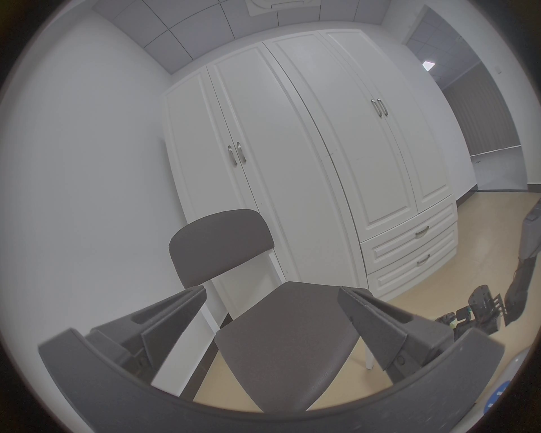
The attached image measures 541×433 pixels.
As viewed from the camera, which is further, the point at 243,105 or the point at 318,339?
the point at 243,105

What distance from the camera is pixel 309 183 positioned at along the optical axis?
2.087ft

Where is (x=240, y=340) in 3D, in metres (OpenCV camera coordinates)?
(-0.081, 0.341, 0.325)

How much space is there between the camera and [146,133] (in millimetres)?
795

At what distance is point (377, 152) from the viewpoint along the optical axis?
579 mm

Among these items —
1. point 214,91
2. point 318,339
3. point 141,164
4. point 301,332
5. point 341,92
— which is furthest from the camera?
point 141,164

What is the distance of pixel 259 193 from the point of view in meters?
0.668

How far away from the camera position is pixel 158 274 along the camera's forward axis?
636mm

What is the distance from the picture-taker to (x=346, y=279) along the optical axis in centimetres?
65.5

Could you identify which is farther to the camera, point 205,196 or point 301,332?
point 205,196

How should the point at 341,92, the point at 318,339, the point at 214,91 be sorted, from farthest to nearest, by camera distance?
the point at 214,91 > the point at 341,92 > the point at 318,339

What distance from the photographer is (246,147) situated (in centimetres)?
65.4

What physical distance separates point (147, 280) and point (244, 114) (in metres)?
0.971

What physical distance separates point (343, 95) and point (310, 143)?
1.133 ft

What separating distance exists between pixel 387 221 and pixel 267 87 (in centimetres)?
92.0

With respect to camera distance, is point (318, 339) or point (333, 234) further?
point (333, 234)

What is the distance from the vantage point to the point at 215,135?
0.667 m

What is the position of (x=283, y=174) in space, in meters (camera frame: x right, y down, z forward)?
(0.058, -0.193, 0.647)

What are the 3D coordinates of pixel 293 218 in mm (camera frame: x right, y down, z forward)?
(105, 6, 660)

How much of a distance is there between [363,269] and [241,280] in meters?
0.637

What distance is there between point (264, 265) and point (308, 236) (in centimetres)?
25.5

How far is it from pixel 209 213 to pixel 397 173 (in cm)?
98.1

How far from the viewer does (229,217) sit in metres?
0.540
